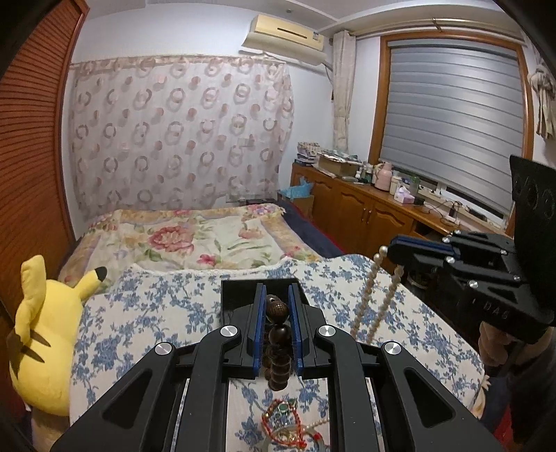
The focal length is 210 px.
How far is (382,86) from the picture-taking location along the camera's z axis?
4.982ft

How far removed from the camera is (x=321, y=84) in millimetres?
2006

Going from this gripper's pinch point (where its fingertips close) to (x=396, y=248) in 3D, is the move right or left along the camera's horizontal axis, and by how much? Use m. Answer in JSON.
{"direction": "right", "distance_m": 0.087}

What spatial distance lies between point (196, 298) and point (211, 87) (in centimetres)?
199.8

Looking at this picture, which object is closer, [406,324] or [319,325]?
[319,325]

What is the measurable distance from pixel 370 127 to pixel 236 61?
1.487 m

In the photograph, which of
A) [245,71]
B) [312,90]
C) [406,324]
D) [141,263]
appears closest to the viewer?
[406,324]

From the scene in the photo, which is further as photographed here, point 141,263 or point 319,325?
point 141,263

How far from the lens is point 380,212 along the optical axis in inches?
56.52

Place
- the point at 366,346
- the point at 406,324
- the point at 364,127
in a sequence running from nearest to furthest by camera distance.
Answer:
the point at 366,346 < the point at 406,324 < the point at 364,127

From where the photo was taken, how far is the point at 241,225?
1.289 meters

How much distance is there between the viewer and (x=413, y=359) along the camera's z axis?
57mm

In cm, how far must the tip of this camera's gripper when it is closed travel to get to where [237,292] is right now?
22.6

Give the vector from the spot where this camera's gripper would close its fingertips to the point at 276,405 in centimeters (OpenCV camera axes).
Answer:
(-0.1, 17.5, 7.4)

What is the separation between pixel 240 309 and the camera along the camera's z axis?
3.86 inches

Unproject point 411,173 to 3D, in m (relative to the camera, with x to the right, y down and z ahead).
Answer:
(1.192, -0.561, 1.575)

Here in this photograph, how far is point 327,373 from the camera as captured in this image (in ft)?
0.216

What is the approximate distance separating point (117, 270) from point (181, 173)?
138.8 cm

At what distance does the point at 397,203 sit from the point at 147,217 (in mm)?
1696

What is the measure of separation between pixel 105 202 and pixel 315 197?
6.925 feet

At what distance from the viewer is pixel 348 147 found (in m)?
2.091

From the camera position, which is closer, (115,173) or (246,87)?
(115,173)

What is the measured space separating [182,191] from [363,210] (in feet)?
5.479

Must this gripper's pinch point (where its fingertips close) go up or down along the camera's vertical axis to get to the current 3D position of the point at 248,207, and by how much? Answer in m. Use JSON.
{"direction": "up", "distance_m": 0.244}

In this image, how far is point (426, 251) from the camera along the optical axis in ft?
0.416

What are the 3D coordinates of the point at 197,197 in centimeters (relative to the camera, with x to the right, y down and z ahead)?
(-80.8, -39.8, 203.8)

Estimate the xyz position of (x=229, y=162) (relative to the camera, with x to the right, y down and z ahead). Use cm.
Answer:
(-48.7, -74.0, 202.1)
